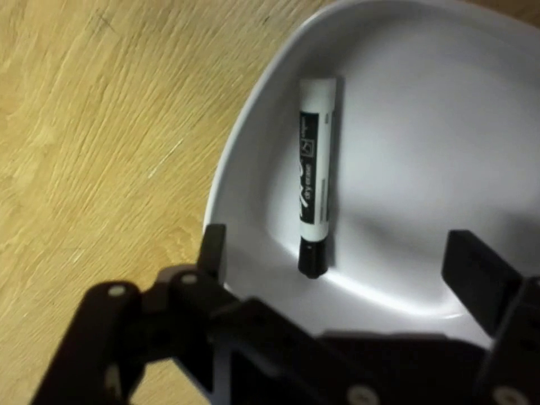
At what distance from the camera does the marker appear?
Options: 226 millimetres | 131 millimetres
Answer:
226 millimetres
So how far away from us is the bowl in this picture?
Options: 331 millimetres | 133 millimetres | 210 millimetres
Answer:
210 millimetres
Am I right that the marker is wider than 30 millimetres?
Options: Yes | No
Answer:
No
